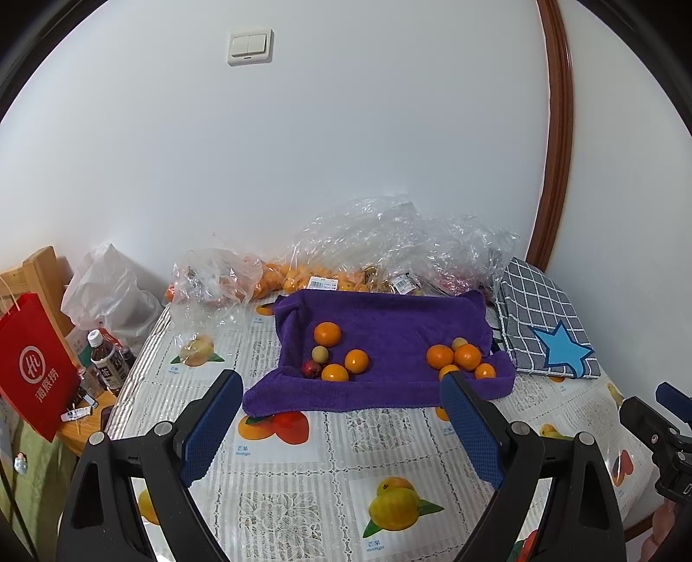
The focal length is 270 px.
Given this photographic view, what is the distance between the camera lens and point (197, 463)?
6.2cm

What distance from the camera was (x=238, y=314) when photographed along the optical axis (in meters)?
0.437

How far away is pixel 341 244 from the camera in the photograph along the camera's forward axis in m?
0.545

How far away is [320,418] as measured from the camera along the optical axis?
0.299m

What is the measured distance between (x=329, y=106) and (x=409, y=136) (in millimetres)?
184

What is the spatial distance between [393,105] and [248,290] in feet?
1.593

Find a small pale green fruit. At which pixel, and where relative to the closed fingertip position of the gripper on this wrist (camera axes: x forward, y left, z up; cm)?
(321, 354), offset (23.3, 2.9, -4.1)

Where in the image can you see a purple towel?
[389,319]

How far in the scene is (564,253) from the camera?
0.559 meters

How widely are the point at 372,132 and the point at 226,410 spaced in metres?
0.566

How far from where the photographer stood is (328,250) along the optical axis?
0.541 meters

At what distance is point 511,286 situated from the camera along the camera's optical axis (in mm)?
488

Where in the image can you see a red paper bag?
(32, 359)

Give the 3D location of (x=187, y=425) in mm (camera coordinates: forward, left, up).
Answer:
(68, 49, -40)

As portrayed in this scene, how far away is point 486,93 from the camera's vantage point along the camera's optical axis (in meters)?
0.429

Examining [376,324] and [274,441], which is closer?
[274,441]

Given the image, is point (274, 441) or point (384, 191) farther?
point (384, 191)

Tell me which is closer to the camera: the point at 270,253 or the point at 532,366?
the point at 532,366

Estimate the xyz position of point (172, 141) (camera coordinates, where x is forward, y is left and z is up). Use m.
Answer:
(0.414, 0.368, 0.344)

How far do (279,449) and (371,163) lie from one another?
54.3 centimetres
